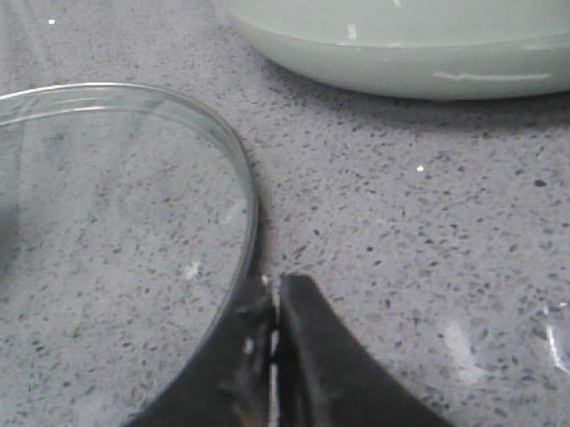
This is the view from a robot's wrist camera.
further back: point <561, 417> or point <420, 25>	Point <420, 25>
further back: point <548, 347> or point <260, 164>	Point <260, 164>
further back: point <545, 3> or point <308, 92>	Point <308, 92>
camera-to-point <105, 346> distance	7.6 inches
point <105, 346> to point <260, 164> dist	3.5 inches
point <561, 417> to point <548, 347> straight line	0.7 inches
